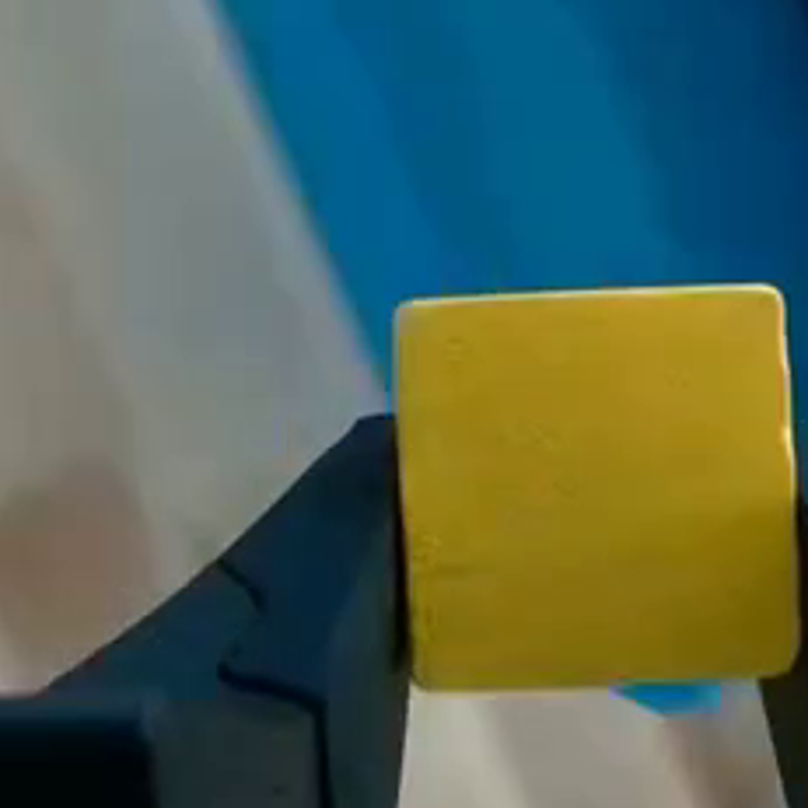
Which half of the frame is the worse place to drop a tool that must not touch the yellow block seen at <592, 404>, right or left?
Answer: Right.
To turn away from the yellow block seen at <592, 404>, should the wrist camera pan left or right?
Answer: Left.
